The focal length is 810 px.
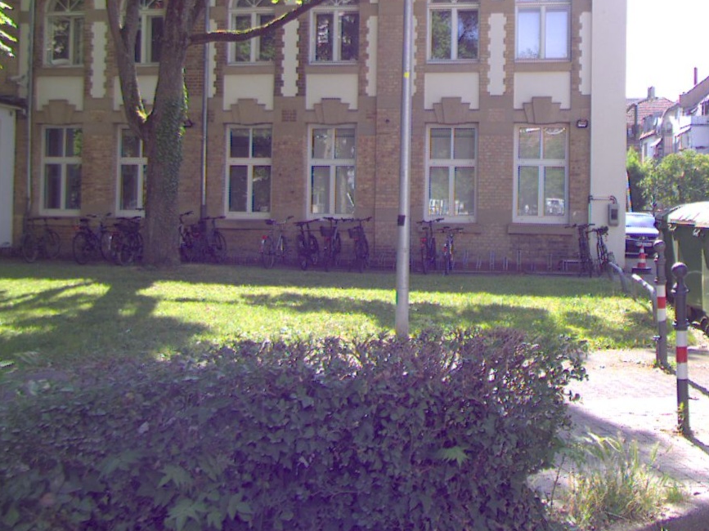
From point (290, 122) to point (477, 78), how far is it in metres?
4.62

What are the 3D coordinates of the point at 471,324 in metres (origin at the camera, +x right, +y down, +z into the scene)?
(1.19, 0.57, 8.12)

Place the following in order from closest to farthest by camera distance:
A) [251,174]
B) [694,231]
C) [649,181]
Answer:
[694,231] → [251,174] → [649,181]

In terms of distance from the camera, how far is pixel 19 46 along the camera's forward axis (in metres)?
20.9

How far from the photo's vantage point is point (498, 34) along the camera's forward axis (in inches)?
717

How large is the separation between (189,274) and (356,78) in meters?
8.17

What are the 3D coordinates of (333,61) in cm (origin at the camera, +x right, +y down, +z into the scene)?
(-50, -470, 1912)

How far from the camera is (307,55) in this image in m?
19.5

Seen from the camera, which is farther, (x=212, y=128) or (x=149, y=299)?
(x=212, y=128)

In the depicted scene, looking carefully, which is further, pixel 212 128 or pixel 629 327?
pixel 212 128

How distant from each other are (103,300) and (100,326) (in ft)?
6.48

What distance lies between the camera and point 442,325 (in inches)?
315

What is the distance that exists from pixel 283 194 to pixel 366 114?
2.74 m

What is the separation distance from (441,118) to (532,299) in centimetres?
936

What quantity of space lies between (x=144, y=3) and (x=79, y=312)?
1374cm

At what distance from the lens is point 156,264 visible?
13.6 metres

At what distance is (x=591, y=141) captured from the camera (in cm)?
1777

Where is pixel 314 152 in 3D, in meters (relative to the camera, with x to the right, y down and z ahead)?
(-0.97, -2.73, 20.06)

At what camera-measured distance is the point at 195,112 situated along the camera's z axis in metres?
19.9

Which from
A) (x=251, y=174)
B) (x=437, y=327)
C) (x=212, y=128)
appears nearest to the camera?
(x=437, y=327)

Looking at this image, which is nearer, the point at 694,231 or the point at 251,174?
the point at 694,231

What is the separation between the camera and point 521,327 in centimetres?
809

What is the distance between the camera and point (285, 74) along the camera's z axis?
19.4 meters
